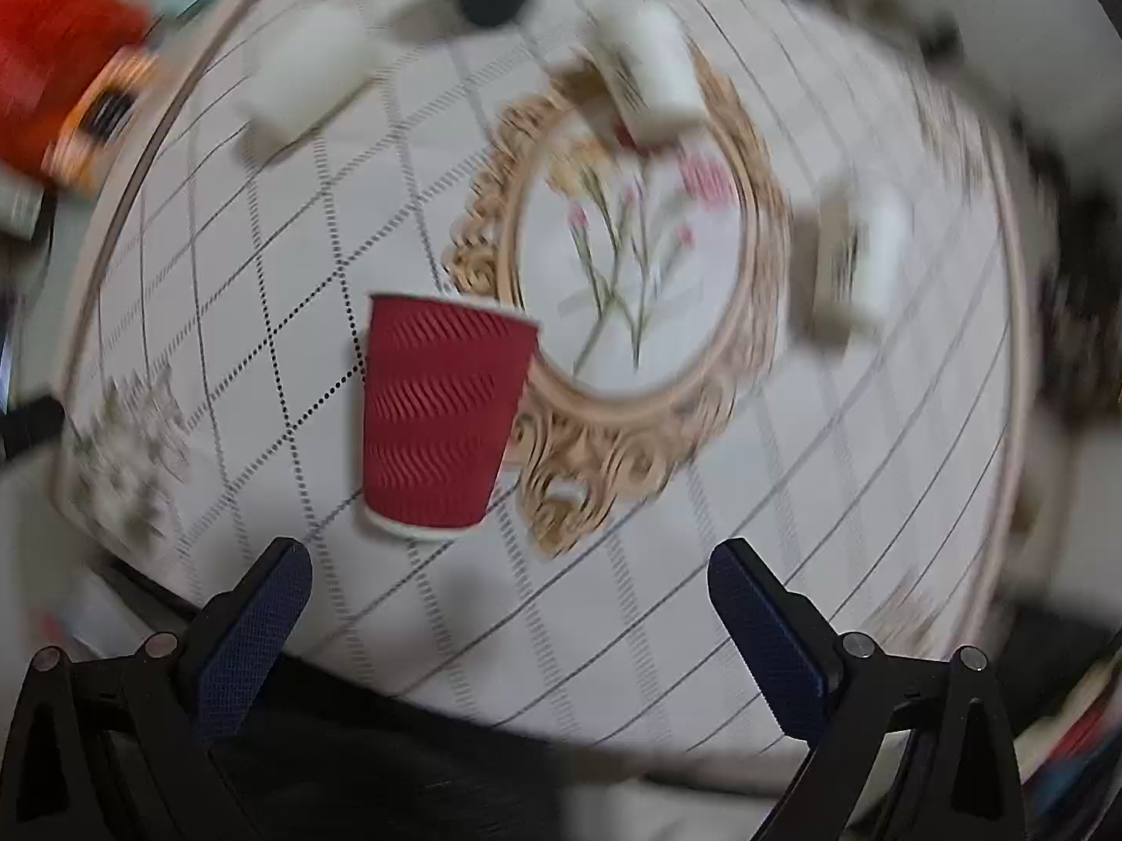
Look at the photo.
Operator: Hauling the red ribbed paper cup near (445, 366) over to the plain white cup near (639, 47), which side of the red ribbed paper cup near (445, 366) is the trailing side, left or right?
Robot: left
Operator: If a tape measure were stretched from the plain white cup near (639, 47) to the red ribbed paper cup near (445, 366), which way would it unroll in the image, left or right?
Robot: left
